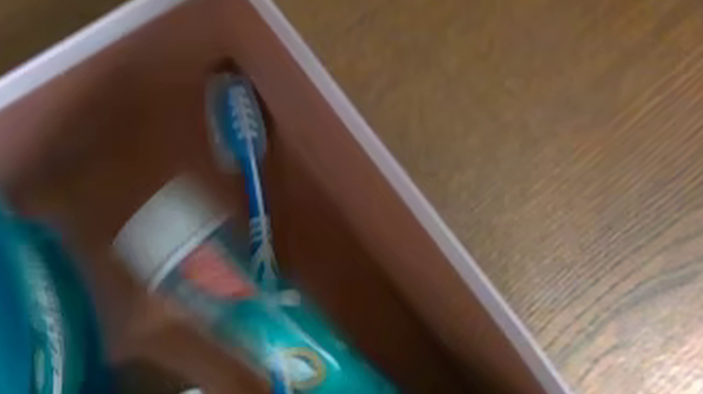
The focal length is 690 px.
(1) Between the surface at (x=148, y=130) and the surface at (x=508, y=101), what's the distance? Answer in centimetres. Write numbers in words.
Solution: Sixteen centimetres
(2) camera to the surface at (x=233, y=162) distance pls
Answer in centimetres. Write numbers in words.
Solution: Twenty-eight centimetres
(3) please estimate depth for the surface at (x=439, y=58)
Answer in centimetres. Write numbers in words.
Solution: Thirty-one centimetres
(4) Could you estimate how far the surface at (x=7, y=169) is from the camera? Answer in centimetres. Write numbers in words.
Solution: Twenty-three centimetres
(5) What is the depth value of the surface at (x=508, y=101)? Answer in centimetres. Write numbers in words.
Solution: Thirty-one centimetres
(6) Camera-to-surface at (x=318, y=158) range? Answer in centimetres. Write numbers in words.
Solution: Twenty-six centimetres
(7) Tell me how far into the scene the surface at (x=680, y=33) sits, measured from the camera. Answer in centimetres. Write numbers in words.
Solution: Thirty-three centimetres
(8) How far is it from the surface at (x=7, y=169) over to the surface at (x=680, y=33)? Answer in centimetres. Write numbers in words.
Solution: Thirty centimetres
